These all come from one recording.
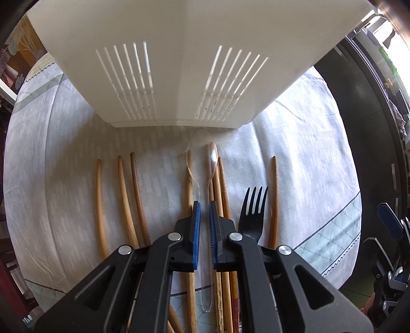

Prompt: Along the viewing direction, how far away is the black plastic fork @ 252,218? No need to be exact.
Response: 0.14 m

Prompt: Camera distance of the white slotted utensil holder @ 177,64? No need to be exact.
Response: 0.06 m

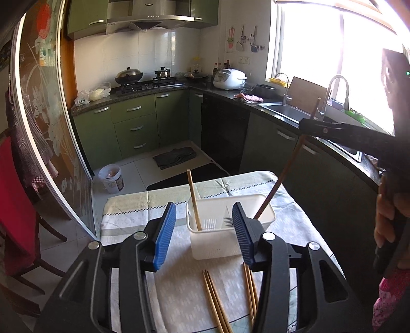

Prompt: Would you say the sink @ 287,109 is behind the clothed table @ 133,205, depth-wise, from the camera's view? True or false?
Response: true

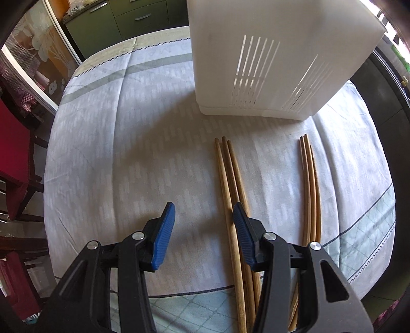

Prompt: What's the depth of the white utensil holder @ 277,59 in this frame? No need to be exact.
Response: 0.08 m

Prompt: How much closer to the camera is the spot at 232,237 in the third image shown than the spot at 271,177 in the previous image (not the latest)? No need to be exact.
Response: 0.42 m

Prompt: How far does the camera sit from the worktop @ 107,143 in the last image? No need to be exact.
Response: 0.15 m

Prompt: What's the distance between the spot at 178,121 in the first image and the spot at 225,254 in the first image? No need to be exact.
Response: 0.11 m

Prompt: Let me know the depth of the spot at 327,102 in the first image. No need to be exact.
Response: 0.20 m

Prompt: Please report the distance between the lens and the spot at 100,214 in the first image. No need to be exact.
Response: 0.11 m

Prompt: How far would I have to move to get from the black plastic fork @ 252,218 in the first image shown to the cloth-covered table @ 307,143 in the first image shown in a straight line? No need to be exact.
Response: 0.12 m

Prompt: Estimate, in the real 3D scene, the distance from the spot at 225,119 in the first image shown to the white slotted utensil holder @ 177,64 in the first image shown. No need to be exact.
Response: 0.07 m

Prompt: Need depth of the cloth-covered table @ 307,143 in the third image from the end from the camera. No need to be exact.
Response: 0.17 m

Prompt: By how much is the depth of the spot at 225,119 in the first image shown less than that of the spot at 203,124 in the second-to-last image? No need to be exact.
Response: 1.48 m

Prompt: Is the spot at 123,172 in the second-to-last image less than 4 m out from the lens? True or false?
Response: true

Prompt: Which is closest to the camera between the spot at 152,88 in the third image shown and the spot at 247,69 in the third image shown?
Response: the spot at 247,69 in the third image shown

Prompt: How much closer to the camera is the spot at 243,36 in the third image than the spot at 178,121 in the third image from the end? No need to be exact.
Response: 0.07 m

